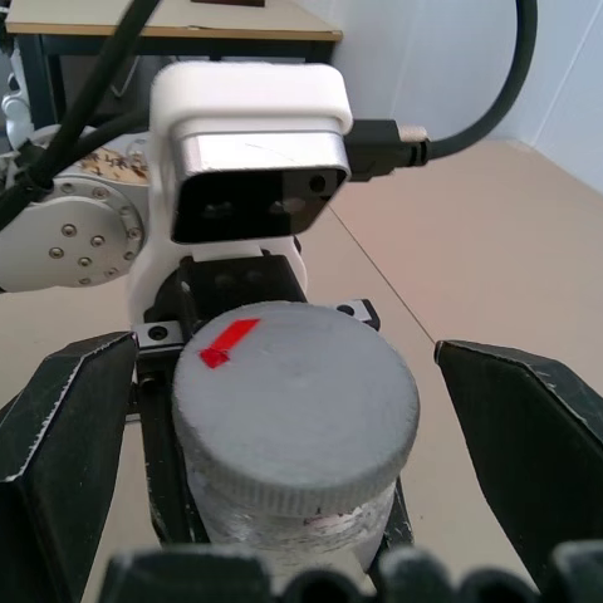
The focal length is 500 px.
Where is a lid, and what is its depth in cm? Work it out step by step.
Location: (293, 408)
Edges: (173, 408), (417, 408)
Size in the image = 417 - 173 = 244 px
Actual size ~ 4.4 cm
Depth = focal length * actual size / size in the image = 500 * 4.4 / 244 = 9.0 cm
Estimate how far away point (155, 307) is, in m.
0.163
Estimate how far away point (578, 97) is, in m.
0.646
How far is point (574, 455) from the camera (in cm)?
6.5
